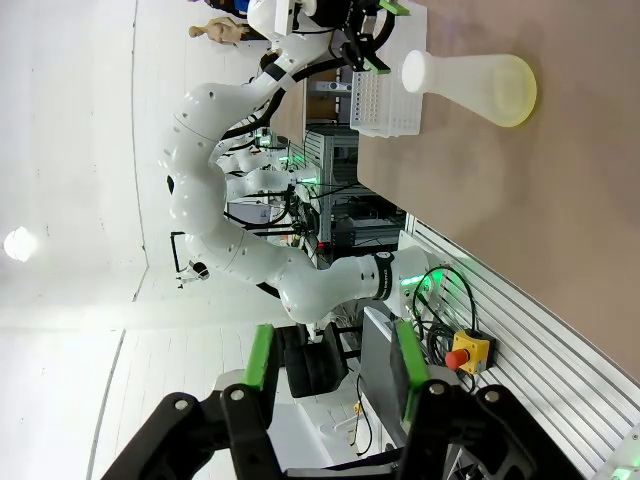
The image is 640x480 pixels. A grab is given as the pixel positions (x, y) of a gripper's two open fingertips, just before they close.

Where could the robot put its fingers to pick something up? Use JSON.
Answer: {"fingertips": [[433, 101], [435, 48]]}

